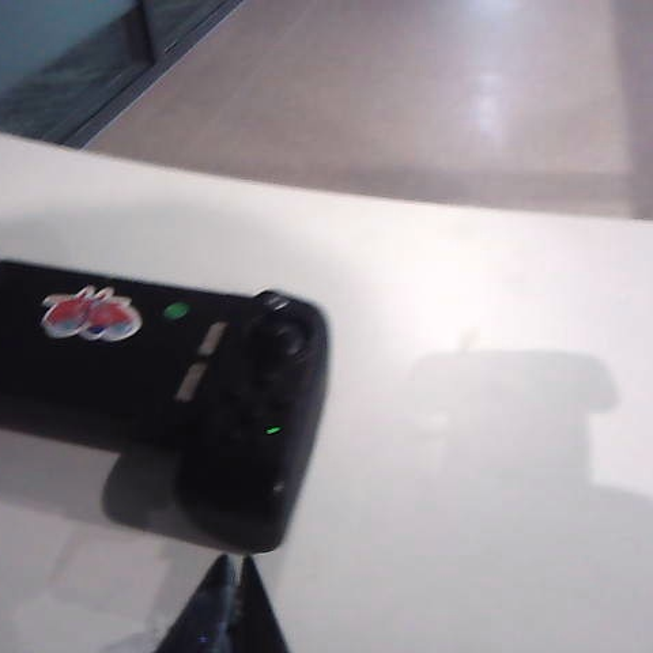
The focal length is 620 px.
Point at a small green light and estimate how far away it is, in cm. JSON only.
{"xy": [173, 312], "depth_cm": 27.6}
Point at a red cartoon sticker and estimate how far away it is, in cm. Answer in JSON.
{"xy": [89, 313], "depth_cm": 27.8}
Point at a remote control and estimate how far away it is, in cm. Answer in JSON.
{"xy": [212, 377], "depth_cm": 24.4}
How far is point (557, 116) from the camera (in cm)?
185.2
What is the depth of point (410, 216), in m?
0.368
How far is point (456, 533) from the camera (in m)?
0.228
